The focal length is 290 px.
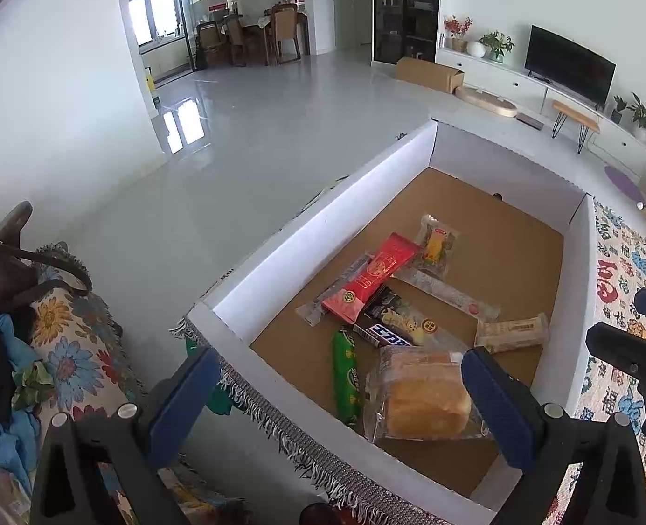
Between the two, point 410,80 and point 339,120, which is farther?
point 410,80

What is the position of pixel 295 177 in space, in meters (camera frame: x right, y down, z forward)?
(-0.142, -0.438, 1.439)

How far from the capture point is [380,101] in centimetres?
207.0

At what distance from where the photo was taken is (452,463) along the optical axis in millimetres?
210

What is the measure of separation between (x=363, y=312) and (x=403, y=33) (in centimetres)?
333.7

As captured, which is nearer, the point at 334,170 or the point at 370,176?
the point at 370,176

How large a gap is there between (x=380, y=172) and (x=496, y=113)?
96.49 inches

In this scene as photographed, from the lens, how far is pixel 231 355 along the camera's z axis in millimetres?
206

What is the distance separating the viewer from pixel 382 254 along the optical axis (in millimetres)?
340

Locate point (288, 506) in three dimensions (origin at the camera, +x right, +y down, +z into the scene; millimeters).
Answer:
(-106, 668, 577)

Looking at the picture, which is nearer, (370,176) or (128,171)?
(370,176)

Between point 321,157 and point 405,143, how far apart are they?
48.97 inches

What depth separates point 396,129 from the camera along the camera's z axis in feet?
5.701

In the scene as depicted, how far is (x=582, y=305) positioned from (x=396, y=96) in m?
2.479

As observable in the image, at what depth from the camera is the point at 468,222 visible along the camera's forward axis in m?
0.404

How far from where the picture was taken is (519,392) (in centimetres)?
6.7

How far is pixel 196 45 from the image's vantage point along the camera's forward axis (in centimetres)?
334.7

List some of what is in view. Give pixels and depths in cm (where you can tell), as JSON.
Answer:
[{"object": "dark wafer bar", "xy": [398, 325], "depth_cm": 30.5}, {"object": "red sachet", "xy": [372, 278], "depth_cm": 31.9}, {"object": "dark bag", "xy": [10, 278]}, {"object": "beige biscuit pack", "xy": [512, 332], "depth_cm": 27.6}, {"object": "green packet", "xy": [345, 374], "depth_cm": 26.8}, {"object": "white-walled cardboard box", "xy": [288, 248], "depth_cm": 28.5}]
